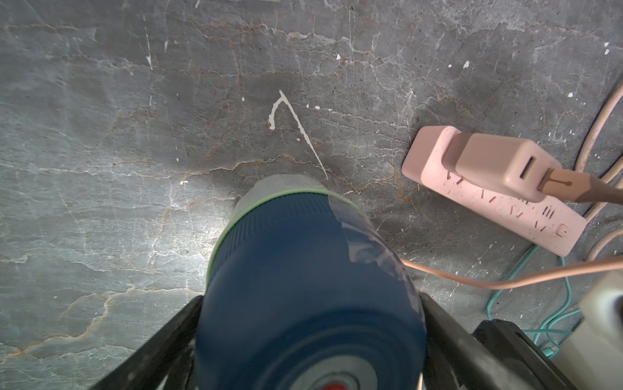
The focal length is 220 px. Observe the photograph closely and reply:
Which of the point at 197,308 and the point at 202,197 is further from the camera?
the point at 202,197

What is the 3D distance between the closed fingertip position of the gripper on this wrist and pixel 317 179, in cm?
9.2

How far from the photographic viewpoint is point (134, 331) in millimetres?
162

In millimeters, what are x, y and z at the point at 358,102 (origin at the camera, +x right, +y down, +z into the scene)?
(36, -58, 162)

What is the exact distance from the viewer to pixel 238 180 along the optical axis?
154 mm

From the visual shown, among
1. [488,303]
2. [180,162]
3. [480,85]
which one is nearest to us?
[180,162]

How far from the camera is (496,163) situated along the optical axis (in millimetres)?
125

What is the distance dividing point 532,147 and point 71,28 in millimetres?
252

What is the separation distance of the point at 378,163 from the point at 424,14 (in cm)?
10.5

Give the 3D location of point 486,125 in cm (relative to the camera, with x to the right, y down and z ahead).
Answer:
(16.1, -5.2, 19.9)

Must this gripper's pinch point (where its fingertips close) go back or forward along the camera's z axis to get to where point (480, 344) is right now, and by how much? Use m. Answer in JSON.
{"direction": "back", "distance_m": 0.027}

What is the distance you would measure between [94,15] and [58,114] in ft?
0.177

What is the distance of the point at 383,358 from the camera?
0.064 meters

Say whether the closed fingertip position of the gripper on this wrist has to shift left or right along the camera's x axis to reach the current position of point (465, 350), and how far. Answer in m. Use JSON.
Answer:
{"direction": "right", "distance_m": 0.048}

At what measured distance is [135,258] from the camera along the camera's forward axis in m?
0.149

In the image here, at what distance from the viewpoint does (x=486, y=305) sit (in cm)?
26.8

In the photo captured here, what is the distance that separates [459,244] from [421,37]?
7.39 inches

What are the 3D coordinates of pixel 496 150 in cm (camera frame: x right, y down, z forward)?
(10.9, -1.9, 12.8)

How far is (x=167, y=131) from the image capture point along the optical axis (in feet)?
0.446

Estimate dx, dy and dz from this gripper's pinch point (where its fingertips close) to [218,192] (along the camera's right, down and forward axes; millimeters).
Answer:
(-64, -46, 58)

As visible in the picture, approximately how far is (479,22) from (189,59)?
0.216 meters

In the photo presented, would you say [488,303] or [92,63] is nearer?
[92,63]

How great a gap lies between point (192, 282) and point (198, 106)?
0.390 feet

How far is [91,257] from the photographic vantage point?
142 millimetres

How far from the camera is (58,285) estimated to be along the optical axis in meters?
0.142

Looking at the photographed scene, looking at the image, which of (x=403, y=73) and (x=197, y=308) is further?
(x=403, y=73)

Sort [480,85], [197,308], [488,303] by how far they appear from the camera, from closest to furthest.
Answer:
[197,308] → [480,85] → [488,303]
